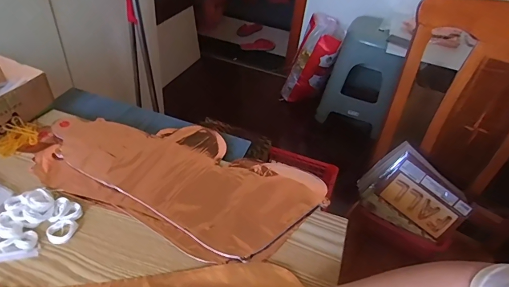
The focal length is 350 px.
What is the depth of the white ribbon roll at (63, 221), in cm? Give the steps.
Edge pixels: (71, 200), (54, 244)
Actual size ≈ 6.2 cm
Size in the image = √((71 - 54)² + (244 - 200)²) = 47 px
Depth = focal length · actual size / size in the image = 350 · 6.2 / 47 = 46.2 cm
